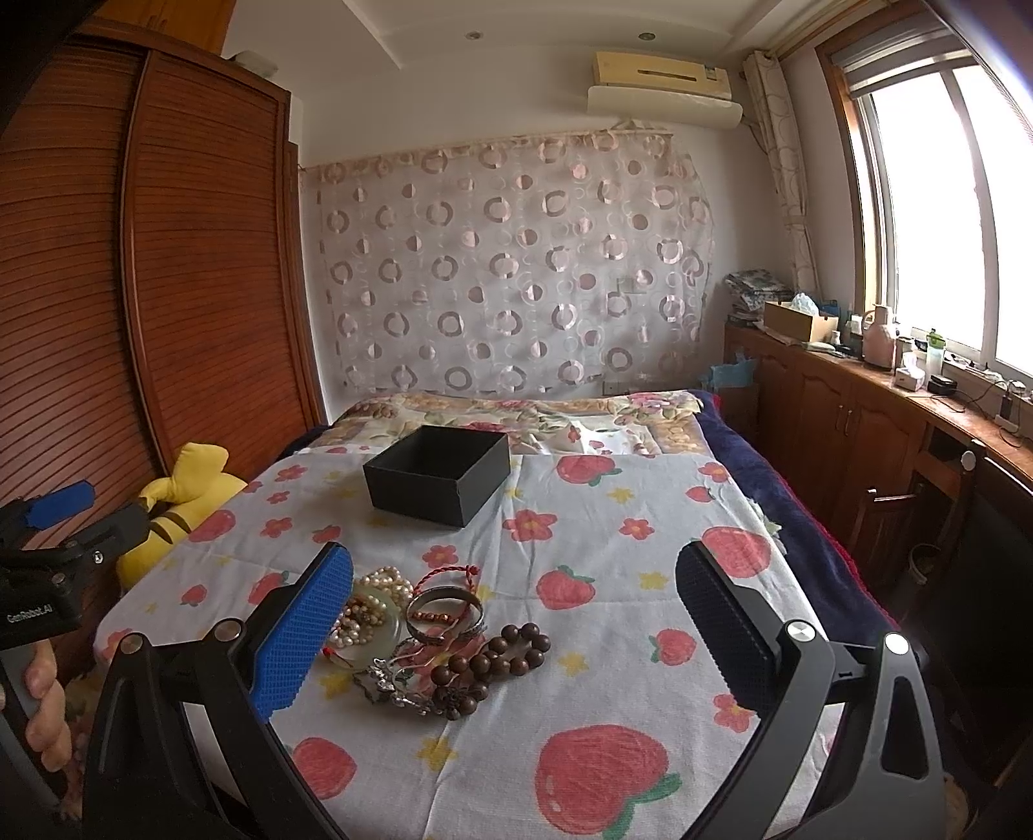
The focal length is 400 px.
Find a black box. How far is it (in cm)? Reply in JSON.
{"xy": [428, 462], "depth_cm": 52.3}
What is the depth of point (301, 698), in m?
0.21
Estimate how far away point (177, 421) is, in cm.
74.4
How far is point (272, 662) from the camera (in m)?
0.06
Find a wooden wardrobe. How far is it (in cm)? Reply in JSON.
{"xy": [181, 369], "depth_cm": 75.0}
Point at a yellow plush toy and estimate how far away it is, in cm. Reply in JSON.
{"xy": [199, 488], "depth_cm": 62.5}
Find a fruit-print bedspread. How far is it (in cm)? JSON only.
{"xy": [618, 739], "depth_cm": 18.1}
